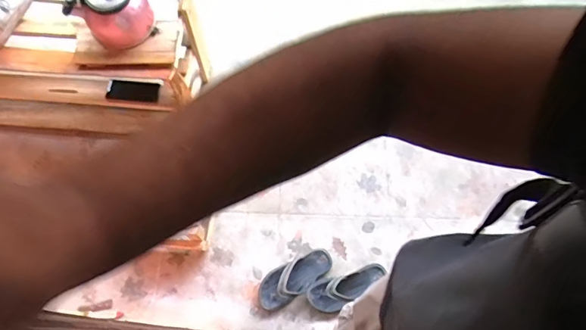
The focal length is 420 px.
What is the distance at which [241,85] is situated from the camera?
25.8cm

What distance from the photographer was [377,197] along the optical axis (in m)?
1.522

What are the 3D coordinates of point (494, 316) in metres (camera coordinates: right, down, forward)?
(0.154, 0.116, 0.324)

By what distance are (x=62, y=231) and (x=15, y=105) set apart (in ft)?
5.335

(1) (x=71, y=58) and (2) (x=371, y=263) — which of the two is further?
(2) (x=371, y=263)

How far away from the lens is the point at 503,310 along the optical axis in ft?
1.028

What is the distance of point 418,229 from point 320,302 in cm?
44.1

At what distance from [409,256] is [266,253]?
850 mm

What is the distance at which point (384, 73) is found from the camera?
0.265 metres

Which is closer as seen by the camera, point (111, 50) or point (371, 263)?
point (111, 50)

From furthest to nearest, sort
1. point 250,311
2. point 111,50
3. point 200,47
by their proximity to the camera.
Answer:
point 200,47, point 250,311, point 111,50

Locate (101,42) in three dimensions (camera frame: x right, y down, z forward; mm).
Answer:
(-557, -356, 1238)

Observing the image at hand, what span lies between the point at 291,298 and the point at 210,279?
27.8 centimetres

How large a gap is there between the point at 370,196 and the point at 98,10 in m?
1.044

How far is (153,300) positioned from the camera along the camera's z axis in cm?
134.9

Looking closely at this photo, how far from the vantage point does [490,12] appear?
10.38 inches

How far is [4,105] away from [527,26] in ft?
5.772

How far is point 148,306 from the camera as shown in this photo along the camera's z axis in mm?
1355

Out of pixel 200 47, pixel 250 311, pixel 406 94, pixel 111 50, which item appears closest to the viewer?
pixel 406 94

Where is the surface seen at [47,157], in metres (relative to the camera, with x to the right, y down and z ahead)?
(-0.896, -0.029, 1.549)

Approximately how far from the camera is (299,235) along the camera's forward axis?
1.476 metres

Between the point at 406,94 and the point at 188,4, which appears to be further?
the point at 188,4

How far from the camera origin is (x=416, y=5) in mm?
2207
